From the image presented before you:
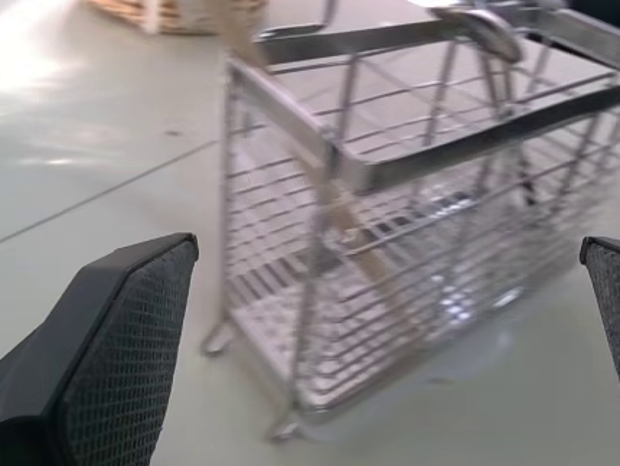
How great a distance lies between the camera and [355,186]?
16.0cm

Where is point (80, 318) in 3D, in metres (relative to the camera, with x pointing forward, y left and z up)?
(0.069, 0.027, -0.010)

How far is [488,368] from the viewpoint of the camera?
28.5 cm

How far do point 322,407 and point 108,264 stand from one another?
0.186 meters

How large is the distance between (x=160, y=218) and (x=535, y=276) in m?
0.223

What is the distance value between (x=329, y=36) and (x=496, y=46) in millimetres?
82

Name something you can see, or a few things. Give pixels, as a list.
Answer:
- basket (426, 194)

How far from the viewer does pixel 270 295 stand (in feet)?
0.860

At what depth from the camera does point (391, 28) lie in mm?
241

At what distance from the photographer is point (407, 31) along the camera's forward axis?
0.812ft

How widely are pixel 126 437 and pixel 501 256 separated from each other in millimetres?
244

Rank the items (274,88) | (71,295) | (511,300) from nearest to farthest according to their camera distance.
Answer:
(71,295)
(274,88)
(511,300)

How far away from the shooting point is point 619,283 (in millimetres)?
89

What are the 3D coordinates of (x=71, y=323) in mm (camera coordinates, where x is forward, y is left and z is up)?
(68, 28, -11)

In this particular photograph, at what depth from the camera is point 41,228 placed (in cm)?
33.2

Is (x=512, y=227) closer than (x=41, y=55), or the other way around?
(x=512, y=227)

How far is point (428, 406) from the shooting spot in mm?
265

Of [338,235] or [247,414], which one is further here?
[247,414]
